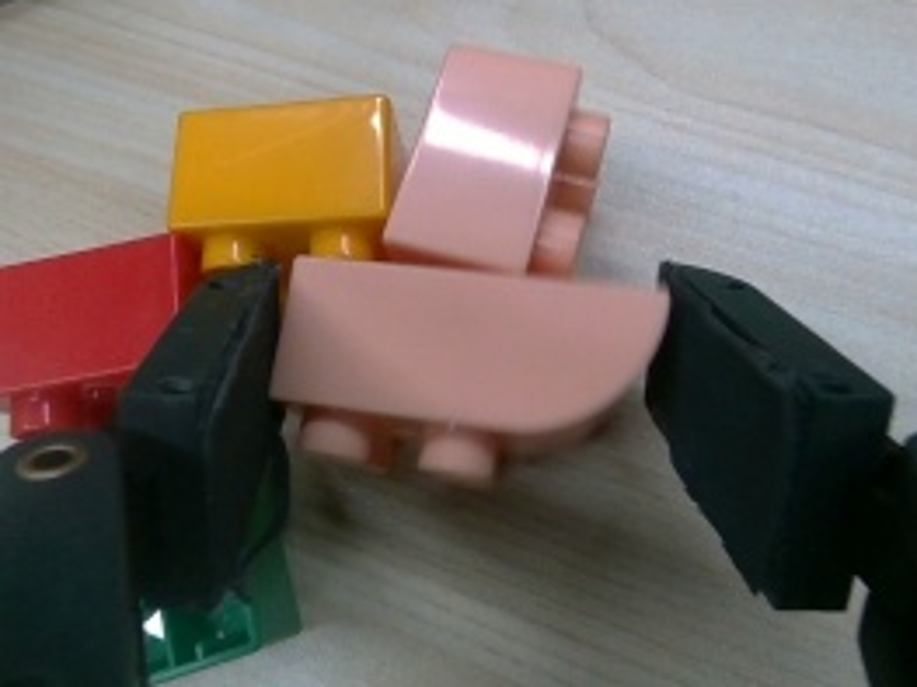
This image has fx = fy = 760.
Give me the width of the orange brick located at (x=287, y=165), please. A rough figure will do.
22 millimetres.
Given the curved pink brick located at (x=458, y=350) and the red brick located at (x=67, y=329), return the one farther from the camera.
The red brick.
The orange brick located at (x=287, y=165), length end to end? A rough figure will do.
32 millimetres.
